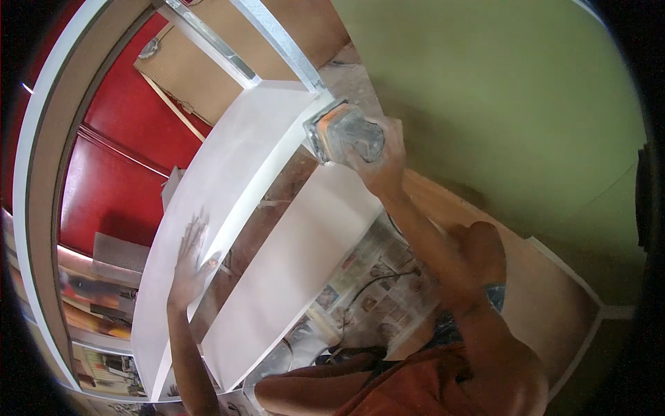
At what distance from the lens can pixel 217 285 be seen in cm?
122.2

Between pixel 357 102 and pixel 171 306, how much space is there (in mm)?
1425

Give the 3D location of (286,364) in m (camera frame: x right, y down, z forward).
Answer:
(-0.208, 0.796, 0.784)

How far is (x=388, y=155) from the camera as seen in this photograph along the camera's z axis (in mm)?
321

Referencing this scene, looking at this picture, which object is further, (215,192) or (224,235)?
(215,192)

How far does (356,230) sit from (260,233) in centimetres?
72.5

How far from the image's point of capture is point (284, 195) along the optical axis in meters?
1.275

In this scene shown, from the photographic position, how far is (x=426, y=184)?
798 millimetres

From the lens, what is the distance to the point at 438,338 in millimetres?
410

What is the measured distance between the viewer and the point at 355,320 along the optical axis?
74.6 centimetres

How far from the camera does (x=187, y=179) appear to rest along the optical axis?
1.669 ft

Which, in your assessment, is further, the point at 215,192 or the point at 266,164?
the point at 215,192

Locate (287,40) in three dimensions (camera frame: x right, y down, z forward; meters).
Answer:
(-0.065, -0.244, 0.256)

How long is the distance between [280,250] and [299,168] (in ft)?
2.008

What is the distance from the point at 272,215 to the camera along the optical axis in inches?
48.79

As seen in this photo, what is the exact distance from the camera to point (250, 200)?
0.357 meters

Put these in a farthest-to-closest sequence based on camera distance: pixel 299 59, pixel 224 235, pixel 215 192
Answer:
pixel 215 192
pixel 224 235
pixel 299 59

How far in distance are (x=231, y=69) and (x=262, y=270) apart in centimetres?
77.4

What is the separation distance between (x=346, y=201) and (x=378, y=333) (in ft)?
1.753

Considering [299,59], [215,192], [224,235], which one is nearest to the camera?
[299,59]

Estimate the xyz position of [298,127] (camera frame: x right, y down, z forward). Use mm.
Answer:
(-54, -124, 354)

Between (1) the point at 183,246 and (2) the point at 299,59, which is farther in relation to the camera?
(1) the point at 183,246

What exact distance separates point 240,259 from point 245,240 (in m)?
0.145
